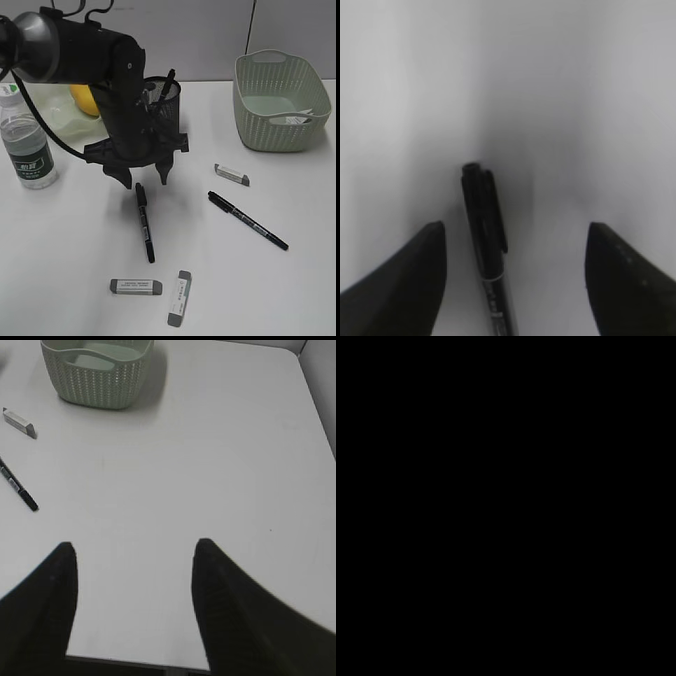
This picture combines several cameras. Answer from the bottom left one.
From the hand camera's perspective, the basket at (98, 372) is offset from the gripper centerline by three centimetres up.
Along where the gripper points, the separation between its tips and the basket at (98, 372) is thirty-eight centimetres.
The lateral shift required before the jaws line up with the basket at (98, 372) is four centimetres to the left.
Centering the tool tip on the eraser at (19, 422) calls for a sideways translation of fifteen centimetres to the left.
